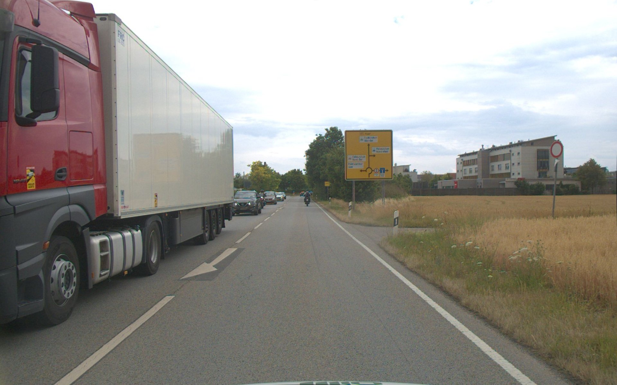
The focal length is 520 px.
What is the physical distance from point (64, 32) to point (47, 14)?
0.90ft

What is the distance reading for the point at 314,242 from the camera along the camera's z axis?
51.1 feet

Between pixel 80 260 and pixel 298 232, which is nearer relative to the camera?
pixel 80 260

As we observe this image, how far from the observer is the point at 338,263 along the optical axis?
1107cm

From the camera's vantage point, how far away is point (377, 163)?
37884mm

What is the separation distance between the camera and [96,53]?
7216mm

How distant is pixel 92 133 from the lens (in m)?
6.96

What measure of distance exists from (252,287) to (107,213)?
243cm

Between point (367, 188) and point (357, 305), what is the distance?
36.4 m

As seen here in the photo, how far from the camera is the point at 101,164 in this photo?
726cm

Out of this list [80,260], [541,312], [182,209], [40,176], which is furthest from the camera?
[182,209]

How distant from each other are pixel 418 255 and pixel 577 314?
5.32 meters

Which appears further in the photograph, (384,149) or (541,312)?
(384,149)

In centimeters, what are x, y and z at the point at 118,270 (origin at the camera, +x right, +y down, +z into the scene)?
(-294, 117, 781)

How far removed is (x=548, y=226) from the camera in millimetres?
12747

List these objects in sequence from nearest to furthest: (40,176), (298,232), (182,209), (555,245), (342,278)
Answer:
1. (40,176)
2. (342,278)
3. (555,245)
4. (182,209)
5. (298,232)

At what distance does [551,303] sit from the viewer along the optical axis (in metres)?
6.47

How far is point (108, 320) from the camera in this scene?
614cm

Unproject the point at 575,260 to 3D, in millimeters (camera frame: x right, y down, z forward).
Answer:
(4081, 1058, 8096)

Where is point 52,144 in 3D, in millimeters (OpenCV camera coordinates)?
(-2962, -481, 5878)

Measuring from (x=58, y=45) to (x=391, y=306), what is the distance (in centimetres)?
518

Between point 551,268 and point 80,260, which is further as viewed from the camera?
point 551,268

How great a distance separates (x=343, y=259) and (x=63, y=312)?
6.50 meters
